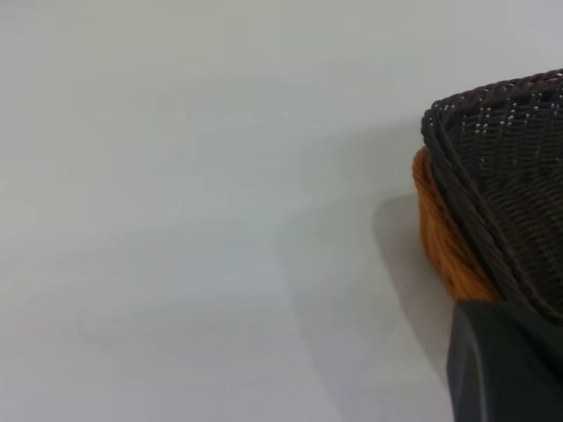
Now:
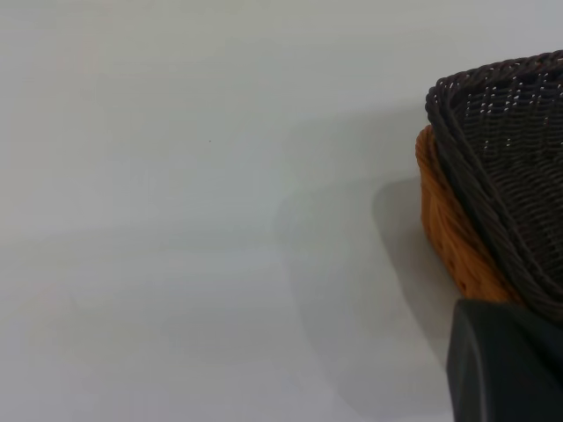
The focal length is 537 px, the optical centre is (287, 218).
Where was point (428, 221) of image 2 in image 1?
[426, 239]
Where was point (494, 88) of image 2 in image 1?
[489, 109]
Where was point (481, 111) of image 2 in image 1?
[476, 131]
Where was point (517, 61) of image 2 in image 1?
[511, 82]
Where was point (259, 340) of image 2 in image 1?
[261, 358]
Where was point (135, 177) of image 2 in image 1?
[139, 196]
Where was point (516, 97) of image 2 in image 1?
[511, 117]
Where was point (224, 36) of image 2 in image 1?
[224, 55]
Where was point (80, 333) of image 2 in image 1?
[87, 353]
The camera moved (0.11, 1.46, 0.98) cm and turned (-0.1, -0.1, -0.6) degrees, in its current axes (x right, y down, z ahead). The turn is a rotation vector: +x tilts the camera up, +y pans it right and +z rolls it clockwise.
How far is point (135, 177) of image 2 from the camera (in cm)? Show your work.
Same point in image 1: (139, 196)
Lens distortion: small
Corrected for the turn = (139, 196) rotated by (0.1, 0.1, 0.6) degrees = (140, 194)
Parallax in y = 194 - 177 = 17 px
Pixels from centre = 194 - 218 = -24 px
Depth = (focal length × move down - pixels from centre × move ahead) / parallax = (537 × 1.46 - (-24) × 0.98) / 17 = (784.02 - (-23.52)) / 17 = 807.54 / 17 = 47.5 cm
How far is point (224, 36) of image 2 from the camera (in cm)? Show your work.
Same point in image 1: (224, 55)
Lens distortion: small
Corrected for the turn = (224, 55) rotated by (0.1, 0.1, 0.6) degrees = (227, 53)
Parallax in y = 53 - 36 = 17 px
Pixels from centre = 53 - 218 = -165 px
Depth = (focal length × move down - pixels from centre × move ahead) / parallax = (537 × 1.46 - (-165) × 0.98) / 17 = (784.02 - (-161.7)) / 17 = 945.72 / 17 = 55.6 cm
